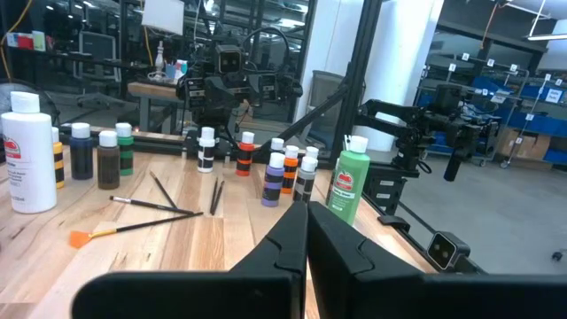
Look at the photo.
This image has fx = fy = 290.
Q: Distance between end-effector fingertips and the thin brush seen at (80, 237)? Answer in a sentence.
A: Measured from the fingertips, the thin brush seen at (80, 237) is 15.2 inches away.
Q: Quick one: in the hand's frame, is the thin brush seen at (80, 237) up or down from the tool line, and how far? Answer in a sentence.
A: The up/down offset of the thin brush seen at (80, 237) from the tool axis, in the tool frame, is 6.4 inches down.
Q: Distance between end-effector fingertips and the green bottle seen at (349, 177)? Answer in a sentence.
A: Measured from the fingertips, the green bottle seen at (349, 177) is 14.6 inches away.
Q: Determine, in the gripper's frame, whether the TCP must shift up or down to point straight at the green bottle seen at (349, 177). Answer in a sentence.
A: To aim directly at the green bottle seen at (349, 177), the end effector must shift, in its own frame, down.
